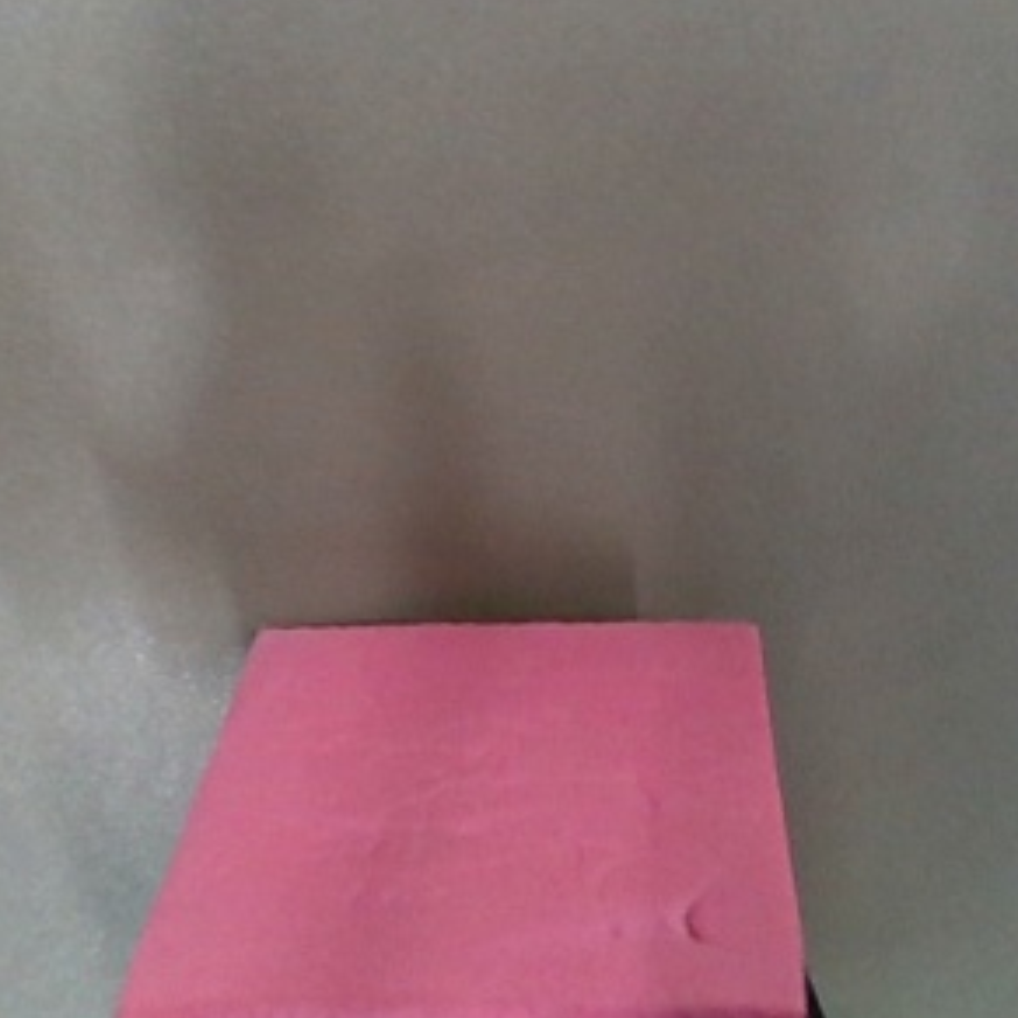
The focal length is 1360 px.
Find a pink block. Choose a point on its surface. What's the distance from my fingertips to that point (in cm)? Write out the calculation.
Where the fingertips would meet: pixel (500, 974), depth ≈ 16.4 cm
Pink block: pixel (467, 991), depth ≈ 10.7 cm
Forward = object depth − fingertip depth = 10.7 − 16.4 = -5.7 cm
Right of the fingertips ≈ 0.1 cm
Down from the fingertips ≈ -1.9 cm
Total distance = √(forward² + right² + down²) = √((-5.7)² + 0.1² + (-1.9)²) = 6.0 cm
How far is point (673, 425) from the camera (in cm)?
16.0
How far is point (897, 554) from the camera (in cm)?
17.0
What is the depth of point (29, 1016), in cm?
17.8
